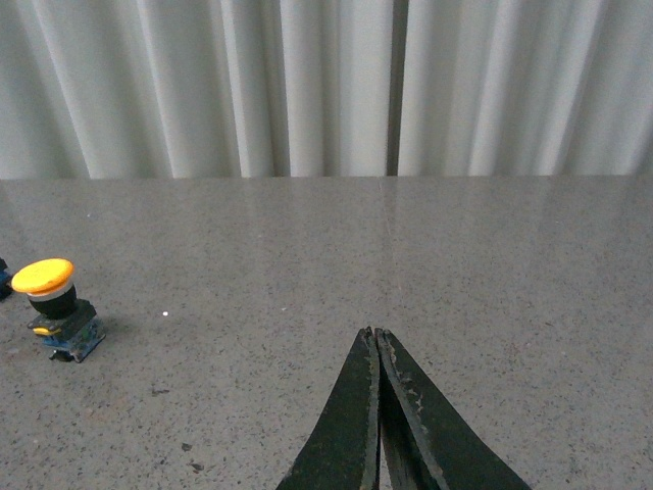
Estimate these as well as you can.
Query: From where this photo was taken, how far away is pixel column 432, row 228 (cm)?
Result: 50.6 cm
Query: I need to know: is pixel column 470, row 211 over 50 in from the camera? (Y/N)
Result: N
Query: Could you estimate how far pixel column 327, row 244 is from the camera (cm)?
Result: 47.4 cm
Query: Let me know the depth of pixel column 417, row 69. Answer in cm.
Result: 58.6 cm
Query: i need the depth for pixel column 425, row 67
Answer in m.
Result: 0.584 m
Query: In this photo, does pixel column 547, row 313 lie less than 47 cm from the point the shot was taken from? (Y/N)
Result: Y
